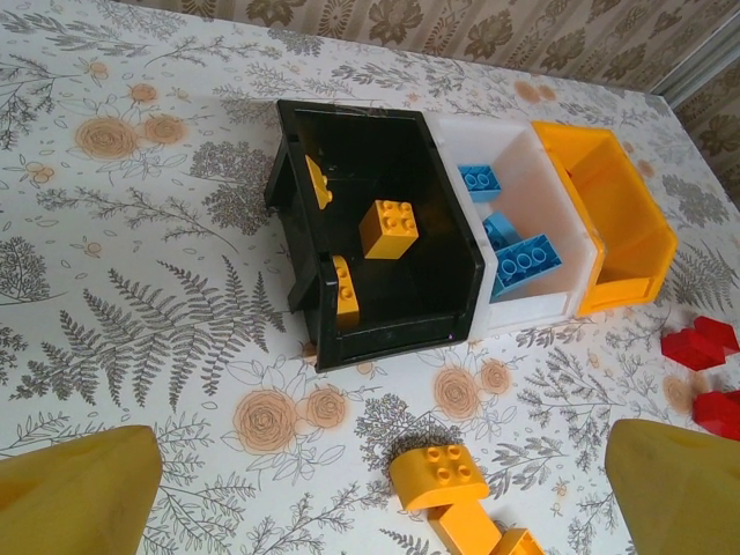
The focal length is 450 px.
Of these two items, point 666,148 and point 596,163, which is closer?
point 596,163

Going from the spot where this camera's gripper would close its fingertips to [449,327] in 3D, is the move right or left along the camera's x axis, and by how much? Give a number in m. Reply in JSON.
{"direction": "right", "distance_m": 0.053}

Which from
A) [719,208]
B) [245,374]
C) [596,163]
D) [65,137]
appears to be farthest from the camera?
[719,208]

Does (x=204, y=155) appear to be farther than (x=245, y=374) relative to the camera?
Yes

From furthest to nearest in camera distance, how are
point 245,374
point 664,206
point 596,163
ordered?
point 664,206
point 596,163
point 245,374

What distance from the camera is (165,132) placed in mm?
355

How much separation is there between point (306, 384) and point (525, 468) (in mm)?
182

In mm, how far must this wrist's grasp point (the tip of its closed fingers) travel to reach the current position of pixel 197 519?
213

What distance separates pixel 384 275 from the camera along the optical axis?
370 mm

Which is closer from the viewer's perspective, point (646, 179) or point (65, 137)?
point (65, 137)

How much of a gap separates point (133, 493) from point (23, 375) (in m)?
0.22

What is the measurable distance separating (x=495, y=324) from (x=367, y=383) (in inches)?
4.31

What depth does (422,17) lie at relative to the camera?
20.66 inches

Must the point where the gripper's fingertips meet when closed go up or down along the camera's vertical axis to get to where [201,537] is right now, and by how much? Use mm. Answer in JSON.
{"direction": "down", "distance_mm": 110}

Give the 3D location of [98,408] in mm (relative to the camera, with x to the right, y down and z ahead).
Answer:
(-158, 75, 257)

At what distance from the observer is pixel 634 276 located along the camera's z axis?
0.46 m

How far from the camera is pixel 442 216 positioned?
33.9cm

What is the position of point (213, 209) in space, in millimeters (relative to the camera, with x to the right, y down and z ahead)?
(-122, -52, 341)

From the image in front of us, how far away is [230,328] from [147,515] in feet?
0.73

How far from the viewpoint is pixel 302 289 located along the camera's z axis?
0.964 feet

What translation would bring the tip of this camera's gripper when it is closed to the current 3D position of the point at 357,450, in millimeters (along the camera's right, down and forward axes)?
(-13, 82, 209)

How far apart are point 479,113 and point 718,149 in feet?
1.64

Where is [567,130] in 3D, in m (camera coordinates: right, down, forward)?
(0.188, -0.144, 0.435)

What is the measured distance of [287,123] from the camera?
302 mm

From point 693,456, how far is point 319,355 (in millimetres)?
227

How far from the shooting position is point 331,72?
46.3 cm

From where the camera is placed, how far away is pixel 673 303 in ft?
1.69
